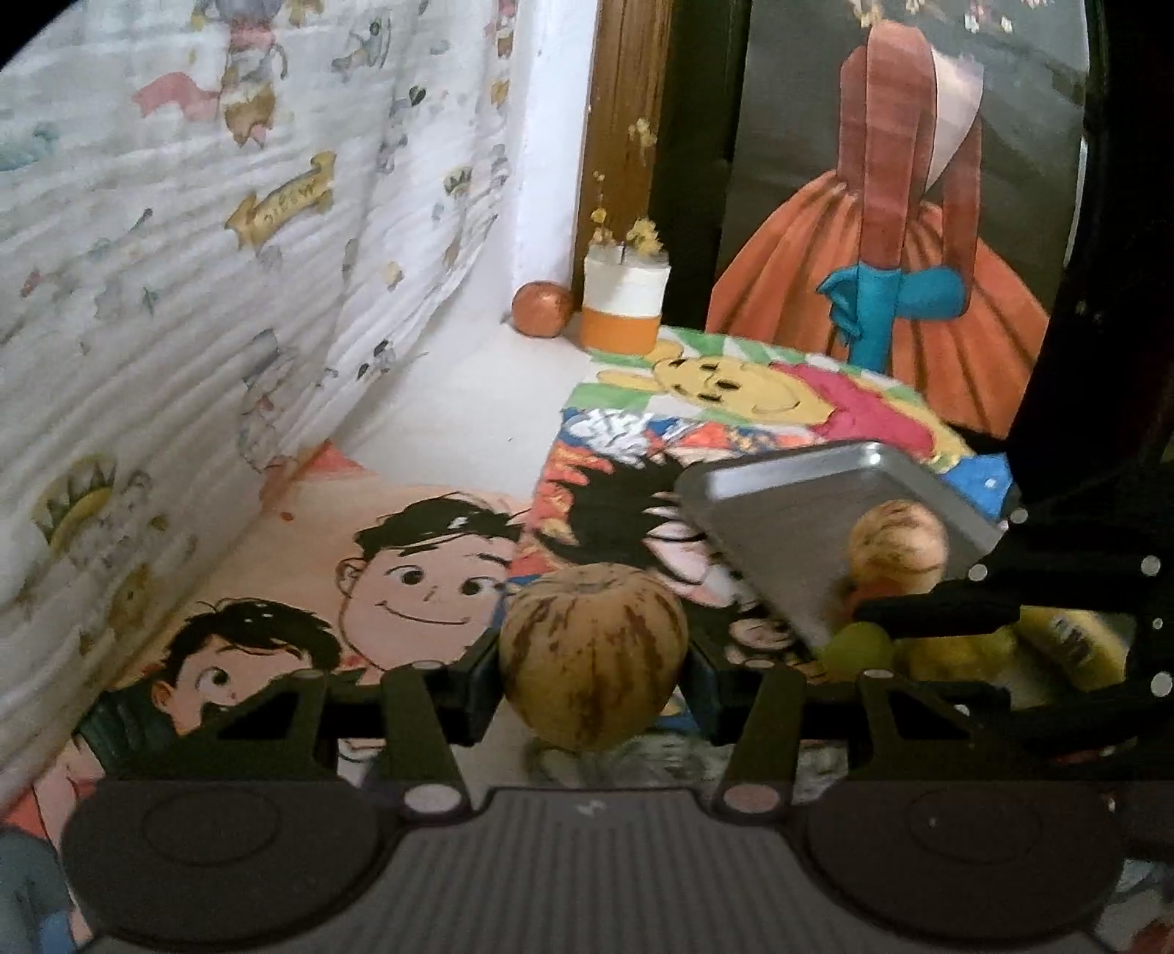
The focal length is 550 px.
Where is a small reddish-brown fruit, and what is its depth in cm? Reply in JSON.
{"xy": [543, 309], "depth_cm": 52.2}
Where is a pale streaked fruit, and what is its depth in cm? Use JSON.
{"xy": [896, 546], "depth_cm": 22.3}
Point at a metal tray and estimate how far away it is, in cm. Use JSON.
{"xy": [771, 514], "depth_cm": 30.5}
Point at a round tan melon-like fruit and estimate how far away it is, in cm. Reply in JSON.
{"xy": [593, 656], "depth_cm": 11.8}
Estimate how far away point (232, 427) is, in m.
0.182
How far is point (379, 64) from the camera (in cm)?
18.5
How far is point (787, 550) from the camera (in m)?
0.278
